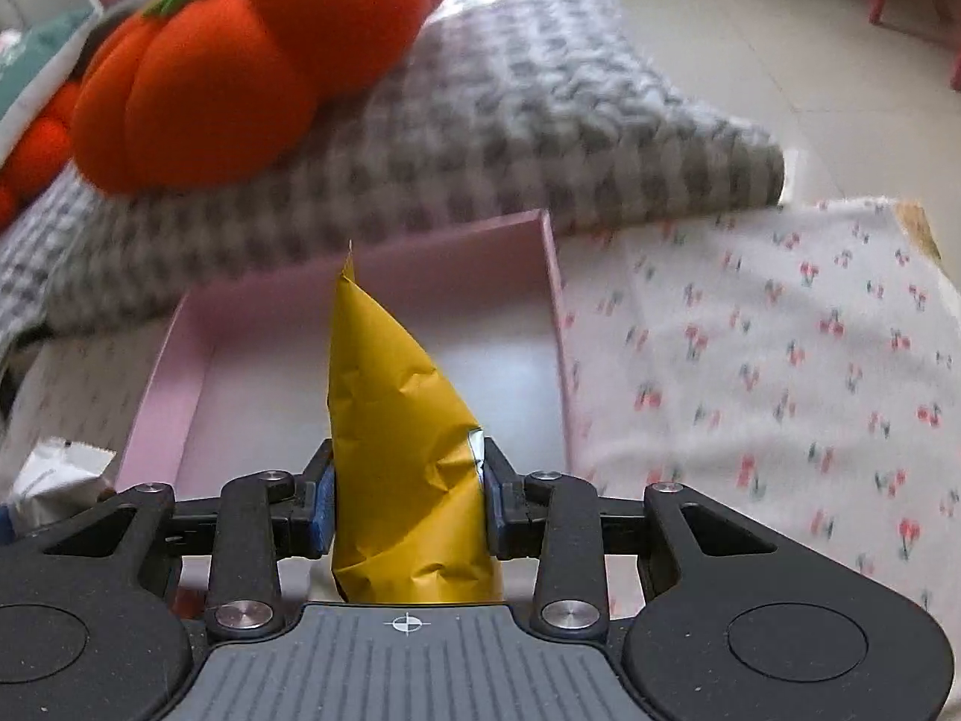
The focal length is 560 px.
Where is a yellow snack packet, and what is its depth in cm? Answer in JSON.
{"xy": [400, 438], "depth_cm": 11.4}
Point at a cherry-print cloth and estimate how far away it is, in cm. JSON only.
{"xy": [780, 370], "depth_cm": 23.5}
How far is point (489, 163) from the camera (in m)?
0.336
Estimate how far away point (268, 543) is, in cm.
7.3
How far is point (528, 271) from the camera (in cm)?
31.6
